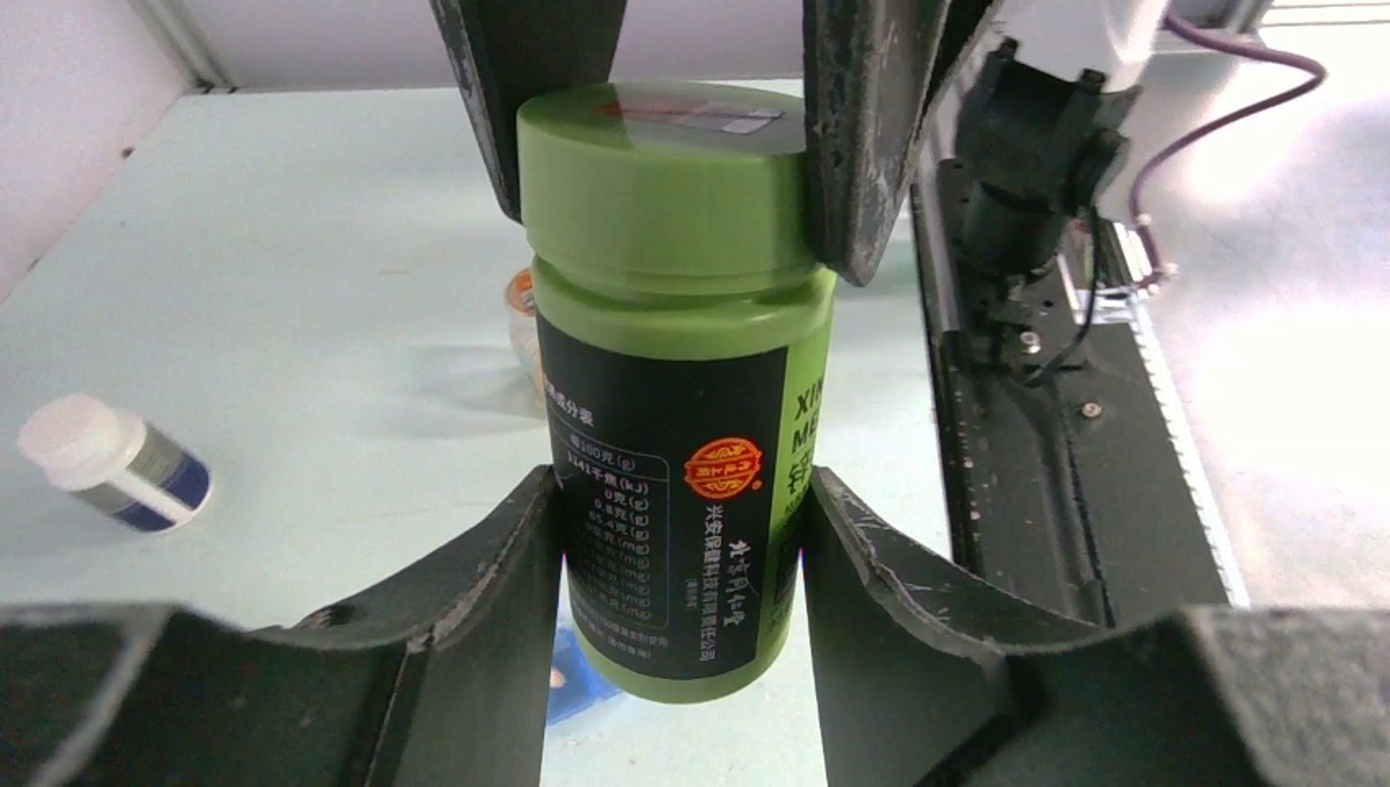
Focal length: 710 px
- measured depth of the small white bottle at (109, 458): 37.0cm
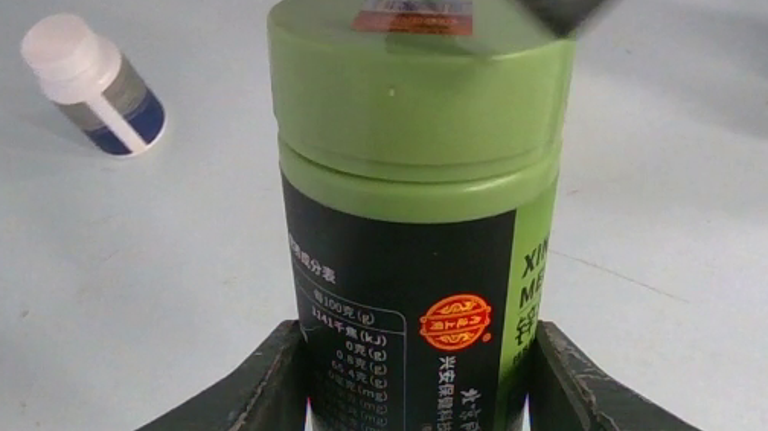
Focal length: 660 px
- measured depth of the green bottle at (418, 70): 8.7cm
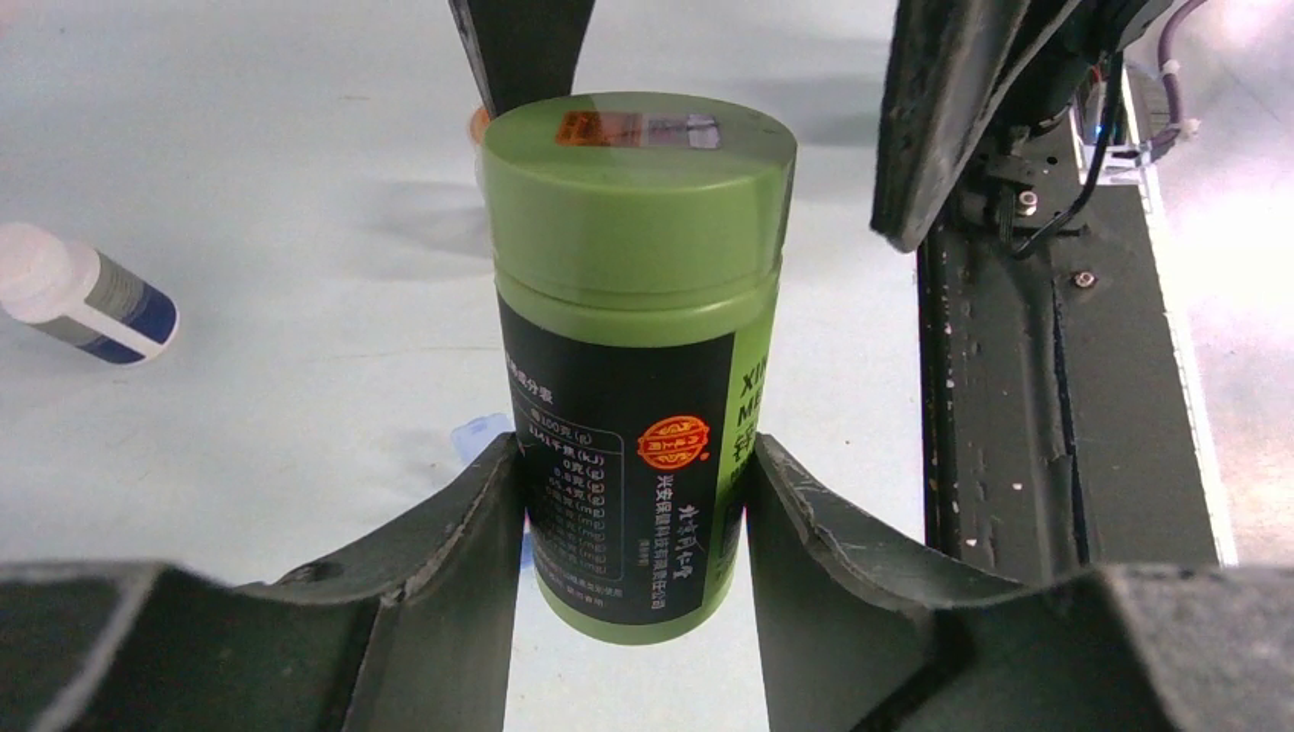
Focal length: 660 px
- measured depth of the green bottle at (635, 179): 8.7cm
